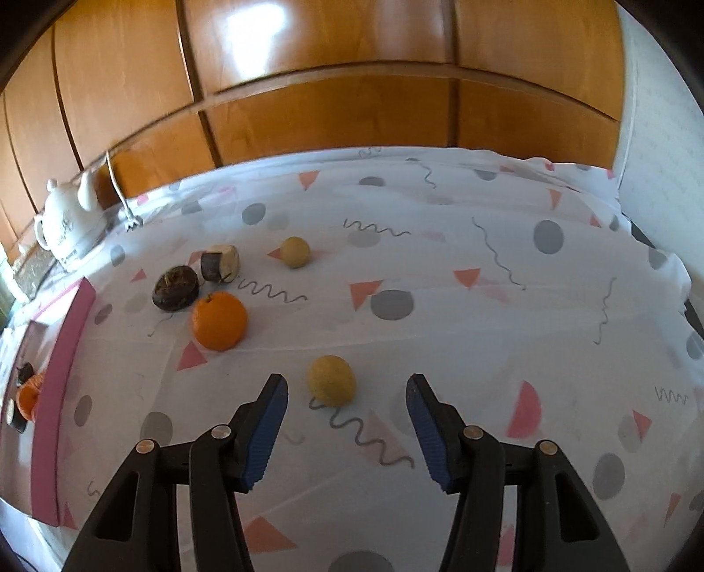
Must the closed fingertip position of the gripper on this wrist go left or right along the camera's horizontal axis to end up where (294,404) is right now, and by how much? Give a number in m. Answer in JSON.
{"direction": "left", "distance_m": 0.031}

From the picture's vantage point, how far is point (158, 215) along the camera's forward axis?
35.9 cm

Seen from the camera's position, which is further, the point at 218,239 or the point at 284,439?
the point at 218,239

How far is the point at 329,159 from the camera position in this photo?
13.77 inches

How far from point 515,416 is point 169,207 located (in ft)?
1.71

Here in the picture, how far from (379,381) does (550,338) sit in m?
0.13

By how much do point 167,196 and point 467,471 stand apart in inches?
21.02

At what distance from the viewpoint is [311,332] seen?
6.98 inches

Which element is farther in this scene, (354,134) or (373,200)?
(354,134)

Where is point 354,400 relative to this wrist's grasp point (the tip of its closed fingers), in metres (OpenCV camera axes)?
(0.004, 0.015, 0.014)

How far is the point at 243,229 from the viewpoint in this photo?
0.905 feet

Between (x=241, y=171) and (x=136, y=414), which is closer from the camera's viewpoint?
(x=136, y=414)

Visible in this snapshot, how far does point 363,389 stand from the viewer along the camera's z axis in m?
0.15

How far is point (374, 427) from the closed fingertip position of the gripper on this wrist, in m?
0.03

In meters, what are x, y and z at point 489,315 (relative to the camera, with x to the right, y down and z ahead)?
(0.099, 0.006, 0.169)

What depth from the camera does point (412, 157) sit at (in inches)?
13.34

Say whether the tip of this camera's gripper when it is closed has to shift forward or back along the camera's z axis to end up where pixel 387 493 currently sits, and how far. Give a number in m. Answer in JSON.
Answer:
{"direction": "back", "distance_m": 0.024}

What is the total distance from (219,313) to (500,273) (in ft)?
0.70

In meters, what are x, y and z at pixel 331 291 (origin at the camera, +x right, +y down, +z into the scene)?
(-0.011, -0.011, 0.201)

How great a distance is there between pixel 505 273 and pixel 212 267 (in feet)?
0.79

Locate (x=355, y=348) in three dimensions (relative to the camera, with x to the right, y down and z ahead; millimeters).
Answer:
(6, 26, 165)

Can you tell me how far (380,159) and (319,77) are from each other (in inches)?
6.12

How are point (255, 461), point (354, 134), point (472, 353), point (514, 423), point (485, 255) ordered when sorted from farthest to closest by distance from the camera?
1. point (354, 134)
2. point (485, 255)
3. point (472, 353)
4. point (514, 423)
5. point (255, 461)

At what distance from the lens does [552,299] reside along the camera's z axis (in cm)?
17.0

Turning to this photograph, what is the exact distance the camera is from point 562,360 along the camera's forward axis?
13.7cm

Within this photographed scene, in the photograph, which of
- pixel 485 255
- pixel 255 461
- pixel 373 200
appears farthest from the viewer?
pixel 373 200

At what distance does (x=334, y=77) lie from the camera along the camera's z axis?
0.907 feet
